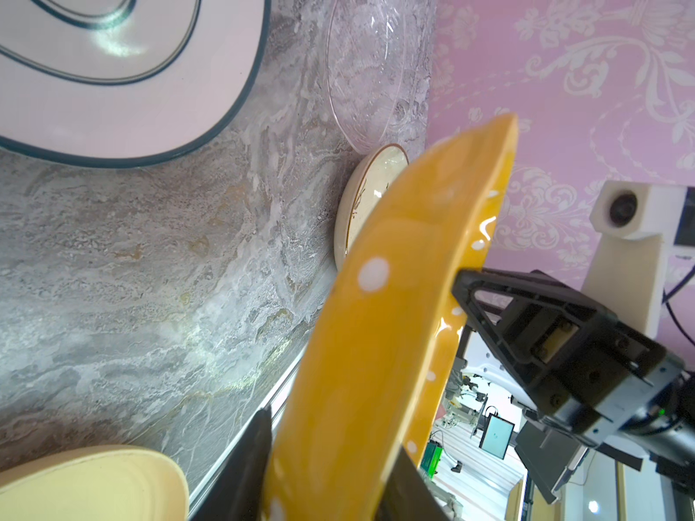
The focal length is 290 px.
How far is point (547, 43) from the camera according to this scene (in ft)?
1.453

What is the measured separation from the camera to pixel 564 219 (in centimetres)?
56.2

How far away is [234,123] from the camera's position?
0.186 metres

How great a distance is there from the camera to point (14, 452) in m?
0.127

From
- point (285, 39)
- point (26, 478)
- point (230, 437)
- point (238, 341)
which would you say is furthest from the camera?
point (230, 437)

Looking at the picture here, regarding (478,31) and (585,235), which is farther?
(585,235)

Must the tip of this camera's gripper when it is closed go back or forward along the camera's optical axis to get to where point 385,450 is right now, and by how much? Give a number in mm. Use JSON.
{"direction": "back", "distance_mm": 33}

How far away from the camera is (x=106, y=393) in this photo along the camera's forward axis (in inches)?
6.25

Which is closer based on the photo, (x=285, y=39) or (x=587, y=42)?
(x=285, y=39)

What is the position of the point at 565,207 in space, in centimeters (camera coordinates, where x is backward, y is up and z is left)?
(-55.1, 8.7, -37.8)

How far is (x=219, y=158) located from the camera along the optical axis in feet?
0.598

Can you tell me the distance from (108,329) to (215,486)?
0.136 meters

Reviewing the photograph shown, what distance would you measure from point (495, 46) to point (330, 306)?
556 mm

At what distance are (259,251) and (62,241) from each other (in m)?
0.130

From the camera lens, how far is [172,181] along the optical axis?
0.159m

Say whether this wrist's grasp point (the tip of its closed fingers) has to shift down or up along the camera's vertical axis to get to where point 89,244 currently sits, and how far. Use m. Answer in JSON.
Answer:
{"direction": "up", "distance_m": 0.057}

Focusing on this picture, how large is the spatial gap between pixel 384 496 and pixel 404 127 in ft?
1.443

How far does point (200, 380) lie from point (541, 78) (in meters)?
0.586

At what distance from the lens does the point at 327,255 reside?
0.339 metres

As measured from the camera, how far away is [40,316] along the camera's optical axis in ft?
0.401

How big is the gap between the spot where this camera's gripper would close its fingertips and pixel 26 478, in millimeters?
130

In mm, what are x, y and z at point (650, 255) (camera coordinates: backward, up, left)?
(-187, 3, -174)

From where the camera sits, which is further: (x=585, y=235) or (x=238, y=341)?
(x=585, y=235)

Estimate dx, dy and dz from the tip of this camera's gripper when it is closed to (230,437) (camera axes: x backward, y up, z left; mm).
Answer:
(-178, -109, 102)

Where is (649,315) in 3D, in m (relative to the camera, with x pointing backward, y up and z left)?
(-0.186, -0.029, -0.171)

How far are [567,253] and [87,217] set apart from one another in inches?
27.88

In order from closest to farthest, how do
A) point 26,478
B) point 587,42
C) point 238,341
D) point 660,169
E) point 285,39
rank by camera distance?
point 26,478
point 285,39
point 238,341
point 587,42
point 660,169
